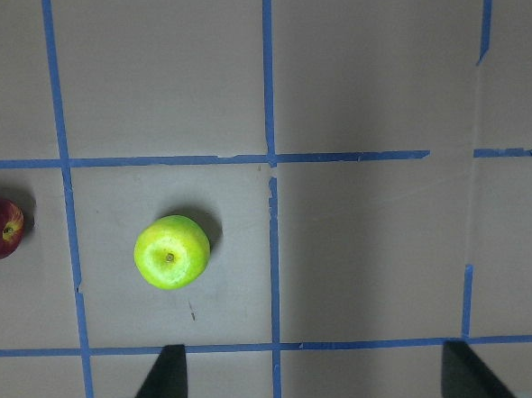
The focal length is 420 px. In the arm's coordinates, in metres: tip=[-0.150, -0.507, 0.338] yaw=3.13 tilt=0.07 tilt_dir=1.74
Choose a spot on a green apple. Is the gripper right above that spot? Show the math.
Green apple: at (170, 252)
Going straight down, the gripper lands at: (286, 201)
Gap right in the image: about -0.125 m
Gap up in the image: about -0.045 m
Image right, in the arm's axes = (cos(yaw), sin(yaw)) = (cos(3.13), sin(3.13)) = (-1.000, 0.012)
Image up, in the arm's axes = (-sin(yaw), cos(yaw)) = (-0.012, -1.000)
Move = gap right * image right + gap up * image up = -0.125 * (-1.000, 0.012) + (-0.045) * (-0.012, -1.000) = (0.126, 0.043) m
New position = tip + move = (-0.150, -0.507) + (0.126, 0.043) = (-0.024, -0.464) m
Distance to move = sqrt(0.126^2 + 0.043^2) = 0.133 m
Lined up (within 0.02 m)? 0.133 >= 0.02, so no
